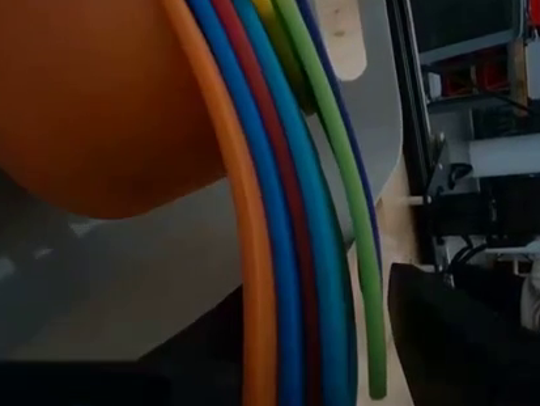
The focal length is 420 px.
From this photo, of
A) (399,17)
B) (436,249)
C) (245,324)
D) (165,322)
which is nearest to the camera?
(245,324)

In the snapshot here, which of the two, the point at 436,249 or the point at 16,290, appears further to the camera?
the point at 436,249

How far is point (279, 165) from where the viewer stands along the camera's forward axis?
7.4 centimetres

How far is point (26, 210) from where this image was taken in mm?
129

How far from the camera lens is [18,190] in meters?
0.128

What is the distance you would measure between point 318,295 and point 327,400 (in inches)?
0.68

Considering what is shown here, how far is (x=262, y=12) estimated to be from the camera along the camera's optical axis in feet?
0.261

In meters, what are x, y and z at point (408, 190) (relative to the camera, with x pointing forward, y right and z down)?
(0.484, 0.162, -0.015)

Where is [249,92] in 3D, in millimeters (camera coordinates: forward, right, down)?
(74, -3, -19)

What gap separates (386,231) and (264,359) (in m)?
0.362

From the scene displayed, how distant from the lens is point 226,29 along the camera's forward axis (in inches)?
2.95

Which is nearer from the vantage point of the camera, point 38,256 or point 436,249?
point 38,256

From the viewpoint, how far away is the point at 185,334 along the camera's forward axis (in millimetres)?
67

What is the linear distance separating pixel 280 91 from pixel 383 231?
34.5 cm

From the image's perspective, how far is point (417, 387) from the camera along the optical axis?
0.082 m

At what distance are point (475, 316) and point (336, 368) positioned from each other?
0.025 metres

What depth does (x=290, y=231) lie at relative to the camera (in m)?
0.073

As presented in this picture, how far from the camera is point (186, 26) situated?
0.237 feet

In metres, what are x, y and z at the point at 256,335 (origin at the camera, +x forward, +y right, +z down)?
(0.066, -0.002, 0.021)

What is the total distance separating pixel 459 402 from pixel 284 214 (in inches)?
1.65

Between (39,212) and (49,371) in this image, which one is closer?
(49,371)

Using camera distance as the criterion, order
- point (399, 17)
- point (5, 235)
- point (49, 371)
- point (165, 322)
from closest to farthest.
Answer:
point (49, 371), point (5, 235), point (165, 322), point (399, 17)

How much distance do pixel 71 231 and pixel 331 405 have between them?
0.345 ft
